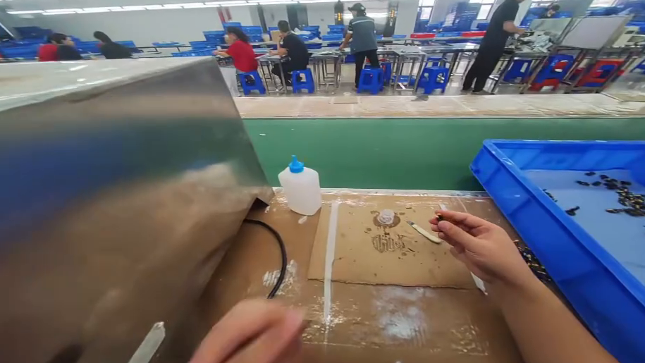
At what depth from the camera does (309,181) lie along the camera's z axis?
1.454 ft

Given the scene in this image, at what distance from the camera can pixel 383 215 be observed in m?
0.47

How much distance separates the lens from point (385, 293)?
37.6 cm

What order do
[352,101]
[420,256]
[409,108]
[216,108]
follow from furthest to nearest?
[352,101], [409,108], [420,256], [216,108]

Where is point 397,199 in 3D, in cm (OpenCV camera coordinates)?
(18.8, 5.8, 54.7)

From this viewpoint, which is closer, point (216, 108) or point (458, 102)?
point (216, 108)

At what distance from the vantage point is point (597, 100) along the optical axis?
3.669 ft

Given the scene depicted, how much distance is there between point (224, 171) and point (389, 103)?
42.12 inches

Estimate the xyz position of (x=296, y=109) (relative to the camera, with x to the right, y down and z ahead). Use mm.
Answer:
(-135, -503, 1139)

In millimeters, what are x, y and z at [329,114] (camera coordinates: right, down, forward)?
(38, -435, 1043)

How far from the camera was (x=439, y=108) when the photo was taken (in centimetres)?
107.4

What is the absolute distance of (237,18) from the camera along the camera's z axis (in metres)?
5.72

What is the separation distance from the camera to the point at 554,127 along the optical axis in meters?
0.81

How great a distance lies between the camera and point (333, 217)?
0.52m

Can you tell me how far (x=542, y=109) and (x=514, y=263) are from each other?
4.190 ft

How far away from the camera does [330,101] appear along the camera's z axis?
1.21 m

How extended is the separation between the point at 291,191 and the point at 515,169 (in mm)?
473

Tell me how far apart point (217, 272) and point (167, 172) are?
0.27 meters

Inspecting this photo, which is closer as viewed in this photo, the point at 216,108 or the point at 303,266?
the point at 216,108

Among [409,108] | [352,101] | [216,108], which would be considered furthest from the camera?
[352,101]

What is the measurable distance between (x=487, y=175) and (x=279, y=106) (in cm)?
107.9

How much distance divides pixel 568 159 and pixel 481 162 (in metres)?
0.24

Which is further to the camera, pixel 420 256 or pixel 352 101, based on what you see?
pixel 352 101
